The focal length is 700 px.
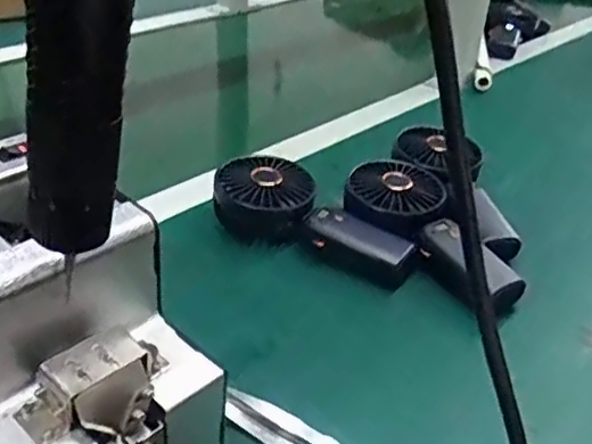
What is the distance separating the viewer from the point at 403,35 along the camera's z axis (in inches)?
64.57

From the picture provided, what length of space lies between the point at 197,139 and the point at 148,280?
93.6 centimetres

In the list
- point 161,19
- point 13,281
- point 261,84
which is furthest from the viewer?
point 261,84

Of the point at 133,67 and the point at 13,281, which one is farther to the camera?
the point at 133,67

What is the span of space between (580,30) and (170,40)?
66.1 centimetres

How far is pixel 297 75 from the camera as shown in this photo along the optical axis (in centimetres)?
130.1

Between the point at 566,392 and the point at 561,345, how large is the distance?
0.120 ft

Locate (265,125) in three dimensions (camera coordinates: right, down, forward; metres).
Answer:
(-0.059, -0.189, 1.365)

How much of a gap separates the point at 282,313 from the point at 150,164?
83.7 cm

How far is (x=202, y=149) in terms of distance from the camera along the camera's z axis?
4.291ft

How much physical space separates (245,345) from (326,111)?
2.867ft

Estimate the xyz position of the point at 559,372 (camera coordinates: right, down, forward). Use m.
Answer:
(0.200, 0.114, 0.524)

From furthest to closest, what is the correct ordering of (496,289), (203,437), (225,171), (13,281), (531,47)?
1. (531,47)
2. (225,171)
3. (496,289)
4. (203,437)
5. (13,281)

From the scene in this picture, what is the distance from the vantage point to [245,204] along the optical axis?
579mm

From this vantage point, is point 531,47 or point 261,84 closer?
point 531,47

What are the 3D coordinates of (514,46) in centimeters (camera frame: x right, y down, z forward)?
(32.1, -25.9, 102.1)

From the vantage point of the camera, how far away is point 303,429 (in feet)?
1.40

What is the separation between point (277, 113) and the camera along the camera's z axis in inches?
53.13

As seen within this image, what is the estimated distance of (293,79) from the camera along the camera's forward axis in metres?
1.31

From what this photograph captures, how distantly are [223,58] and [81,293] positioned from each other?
906mm

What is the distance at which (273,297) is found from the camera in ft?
1.78

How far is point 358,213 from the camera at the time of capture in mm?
596

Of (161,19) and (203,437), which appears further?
(161,19)
